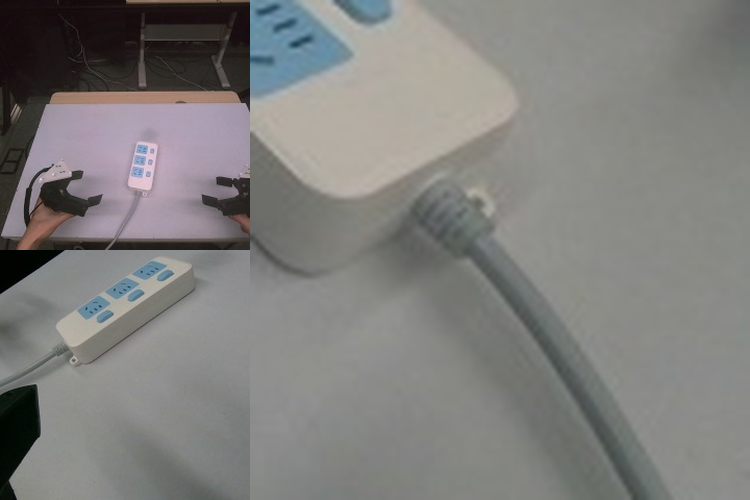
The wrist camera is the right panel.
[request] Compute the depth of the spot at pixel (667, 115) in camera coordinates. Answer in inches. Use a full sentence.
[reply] Seen from the camera, the spot at pixel (667, 115) lies at a depth of 12.8in.
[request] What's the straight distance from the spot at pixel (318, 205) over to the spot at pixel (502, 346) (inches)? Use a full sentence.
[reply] The vector from the spot at pixel (318, 205) to the spot at pixel (502, 346) has a length of 2.2in.
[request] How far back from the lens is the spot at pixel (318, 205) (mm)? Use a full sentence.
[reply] The camera sees the spot at pixel (318, 205) at a depth of 215mm.
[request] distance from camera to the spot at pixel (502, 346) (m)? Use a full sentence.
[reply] From the lens, the spot at pixel (502, 346) is about 0.243m away.
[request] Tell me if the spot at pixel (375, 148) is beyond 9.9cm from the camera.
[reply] yep
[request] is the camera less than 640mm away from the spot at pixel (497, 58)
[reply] yep
